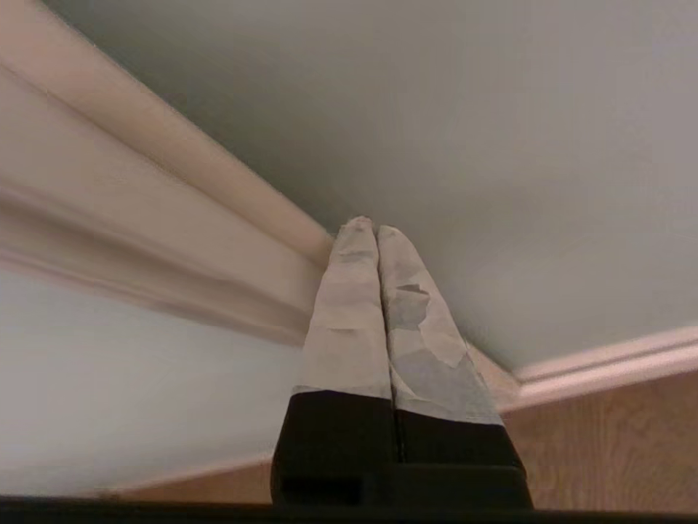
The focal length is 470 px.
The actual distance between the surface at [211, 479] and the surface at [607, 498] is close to 691 millimetres.
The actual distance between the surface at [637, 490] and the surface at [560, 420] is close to 133 millimetres.
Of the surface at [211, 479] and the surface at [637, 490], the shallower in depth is the surface at [637, 490].
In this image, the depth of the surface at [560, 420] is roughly 756 millimetres.
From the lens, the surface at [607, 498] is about 702 millimetres away.
